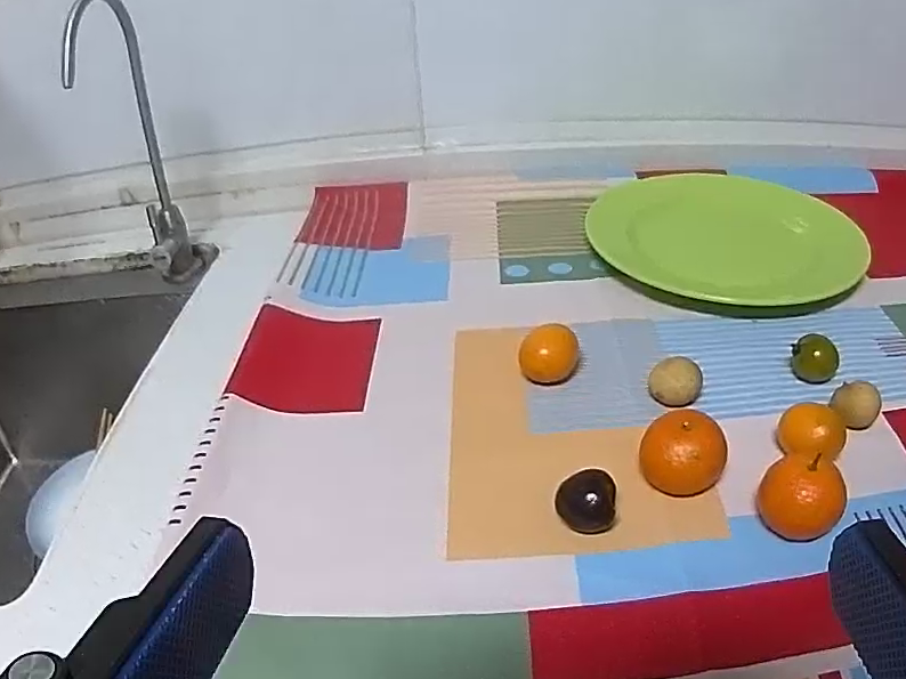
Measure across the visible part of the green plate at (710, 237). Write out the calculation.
Real size ≈ 21.9 cm
Edges: (585, 218), (869, 262)
Apparent size = √((869 - 585)² + (262 - 218)²) = 287 px
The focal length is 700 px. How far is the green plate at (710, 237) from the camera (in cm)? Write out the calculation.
Distance from the camera = focal length × real size / apparent size = 700 × 21.9 / 287 = 53.4 cm
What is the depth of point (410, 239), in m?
0.558
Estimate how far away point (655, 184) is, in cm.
59.2
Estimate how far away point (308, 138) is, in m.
0.604
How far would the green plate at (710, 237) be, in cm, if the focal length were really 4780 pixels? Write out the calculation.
Distance from the camera = focal length × real size / apparent size = 4780 × 21.9 / 287 = 364.7 cm
